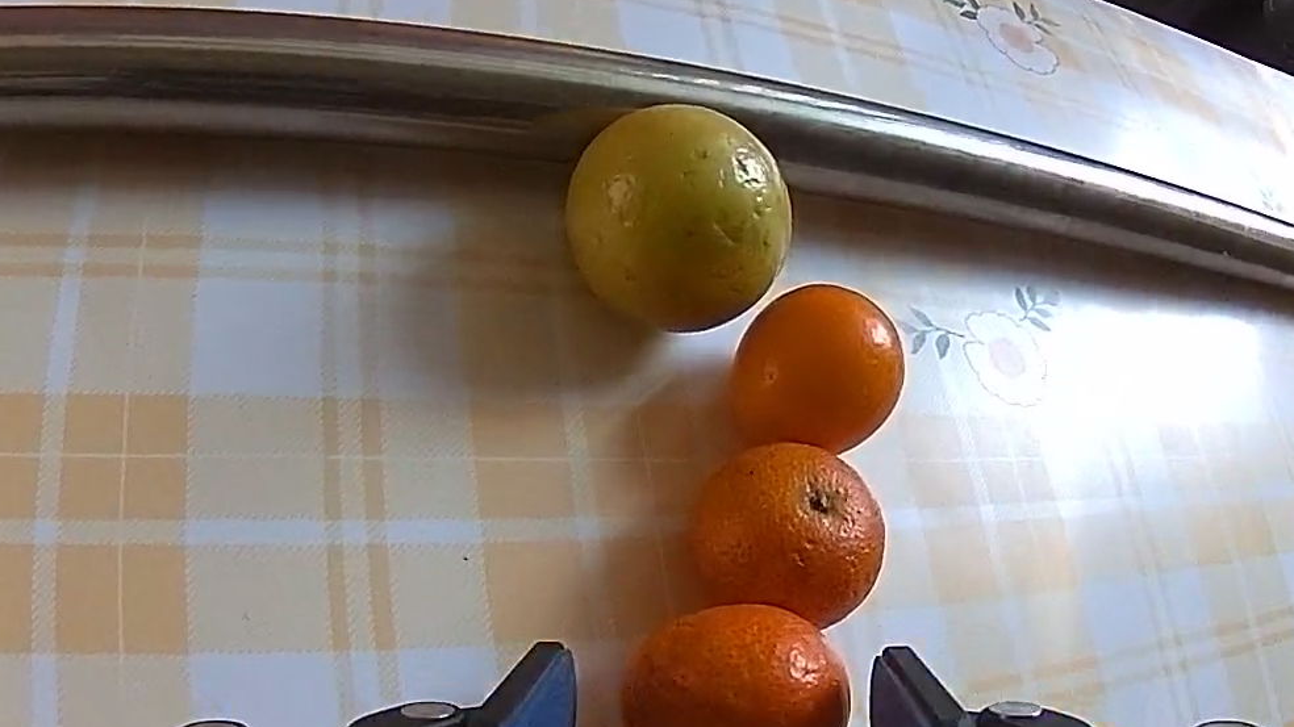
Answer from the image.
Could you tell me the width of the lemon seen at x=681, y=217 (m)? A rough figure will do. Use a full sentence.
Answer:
To fit around the lemon seen at x=681, y=217, the fingers should spread 0.05 m.
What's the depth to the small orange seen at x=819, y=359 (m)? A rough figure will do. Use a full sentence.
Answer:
Along the camera's viewing axis, the small orange seen at x=819, y=359 is 0.20 m out.
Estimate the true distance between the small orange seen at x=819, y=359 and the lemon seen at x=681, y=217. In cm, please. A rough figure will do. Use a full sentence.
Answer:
The actual distance between the small orange seen at x=819, y=359 and the lemon seen at x=681, y=217 is close to 4 cm.
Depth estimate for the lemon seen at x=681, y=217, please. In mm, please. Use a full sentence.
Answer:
From the viewpoint of this photo, the lemon seen at x=681, y=217 is 185 mm away.
